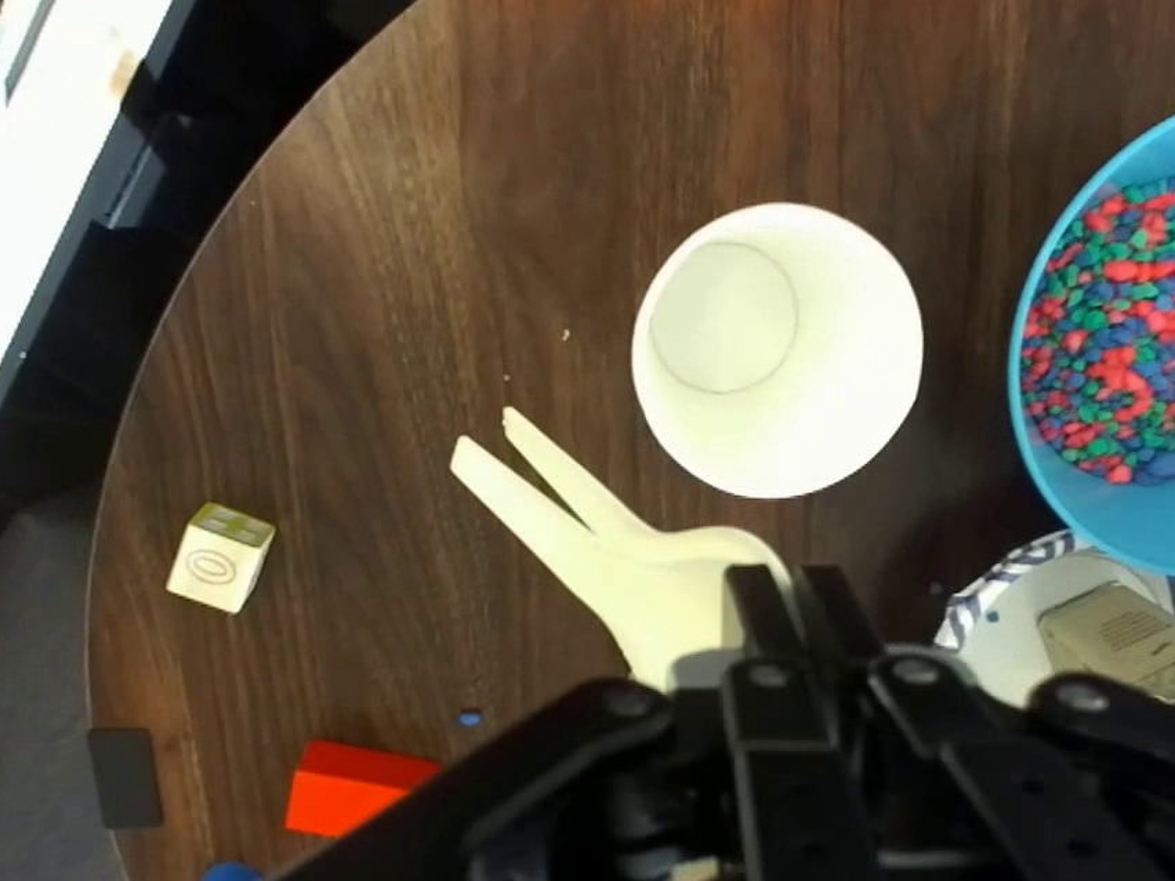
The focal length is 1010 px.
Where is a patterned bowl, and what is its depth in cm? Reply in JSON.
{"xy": [1003, 644], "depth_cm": 45.8}
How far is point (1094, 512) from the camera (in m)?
0.405
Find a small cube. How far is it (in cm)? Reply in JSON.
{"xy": [220, 561], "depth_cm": 40.5}
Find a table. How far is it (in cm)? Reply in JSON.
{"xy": [341, 388], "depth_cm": 41.7}
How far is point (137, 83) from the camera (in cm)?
65.7
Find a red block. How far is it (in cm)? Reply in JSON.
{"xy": [354, 787], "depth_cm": 44.3}
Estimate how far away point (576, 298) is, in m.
0.412
